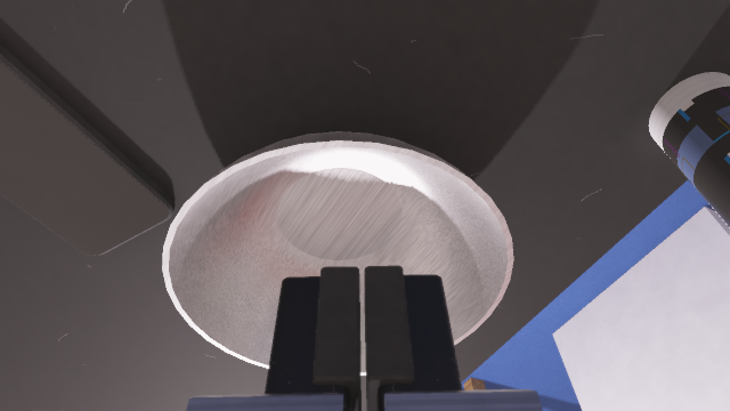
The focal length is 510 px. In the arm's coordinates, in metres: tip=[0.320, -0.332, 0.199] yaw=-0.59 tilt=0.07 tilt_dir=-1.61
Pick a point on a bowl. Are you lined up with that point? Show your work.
Bowl: pixel (331, 227)
Going straight down, the gripper lands at: (345, 13)
Gap right in the picture ≈ -0.012 m
Gap up in the picture ≈ -0.126 m
Picture right, in the arm's axes = (cos(yaw), sin(yaw)) = (cos(-0.59), sin(-0.59)) = (0.831, -0.556)
Picture up, in the arm's axes = (-sin(yaw), cos(yaw)) = (0.556, 0.831)
Move = gap right * picture right + gap up * picture up = -0.012 * (0.831, -0.556) + (-0.126) * (0.556, 0.831) = (-0.080, -0.098) m
Target = tip + move = (0.320, -0.332) + (-0.080, -0.098) = (0.240, -0.430) m
Length of the move = sqrt((-0.080)^2 + (-0.098)^2) = 0.127 m
Lined up (within 0.02 m)? 0.127 >= 0.02, so no
